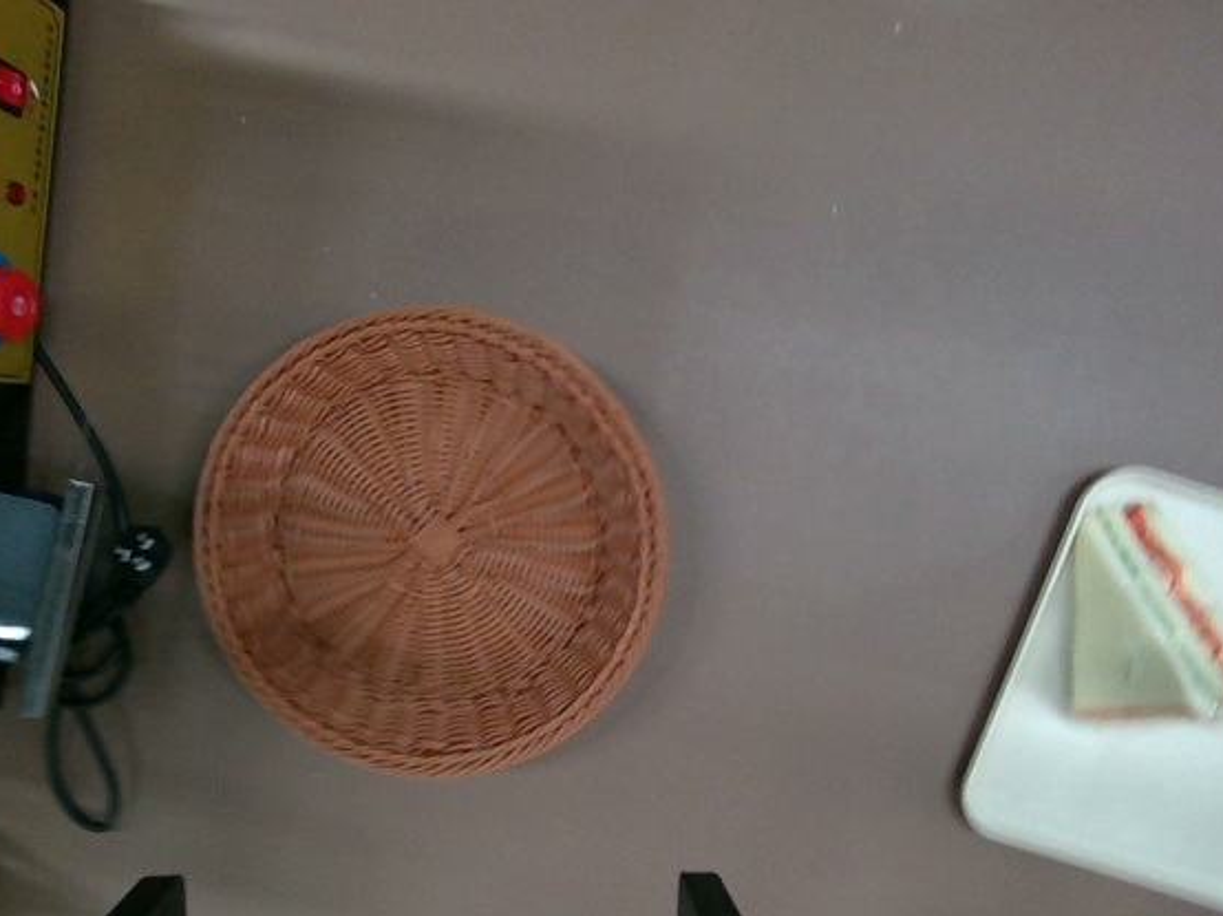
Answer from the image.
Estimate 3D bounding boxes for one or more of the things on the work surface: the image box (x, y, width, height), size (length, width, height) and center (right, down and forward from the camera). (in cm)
- brown wicker basket: [196, 309, 471, 466], [28.0, 27.9, 5.5], [-11.2, 5.3, 53.8] cm

